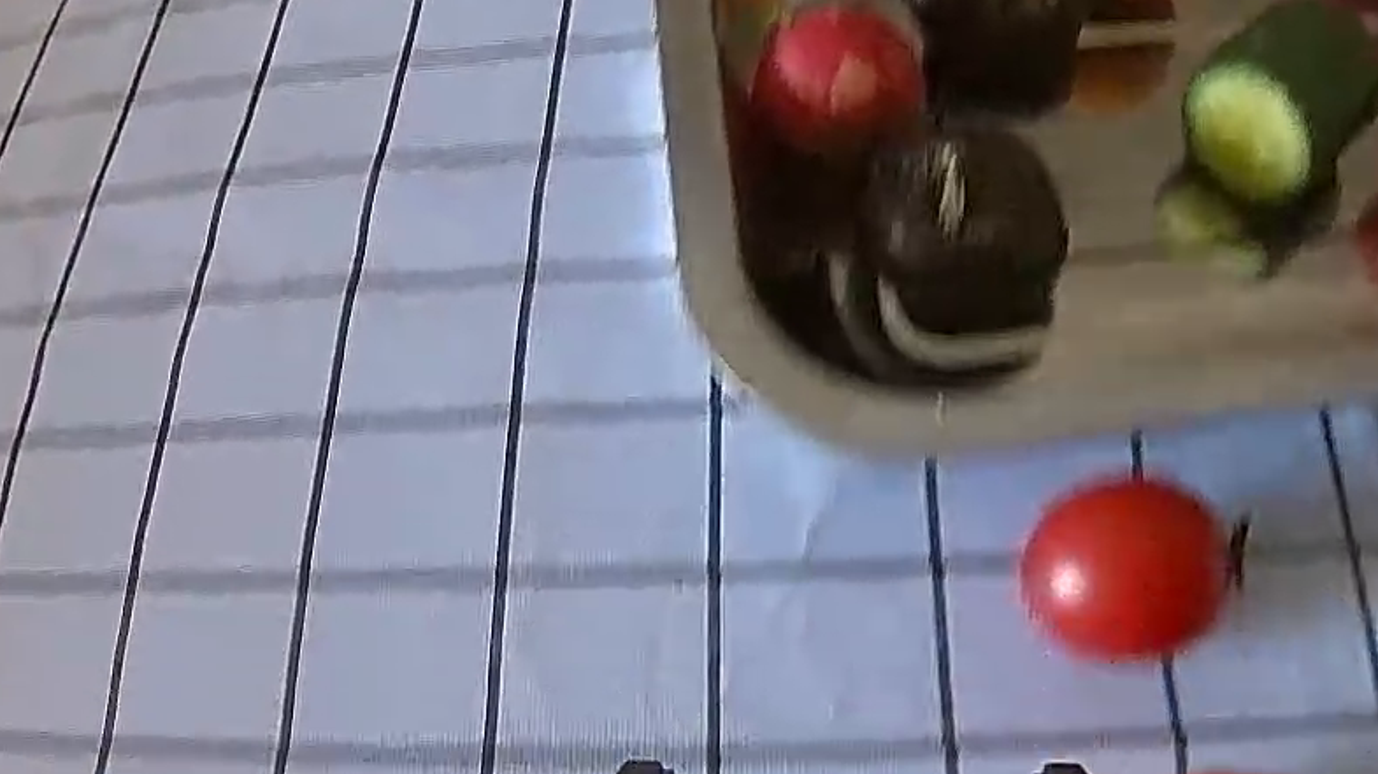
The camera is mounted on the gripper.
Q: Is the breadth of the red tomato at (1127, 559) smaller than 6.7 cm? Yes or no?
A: yes
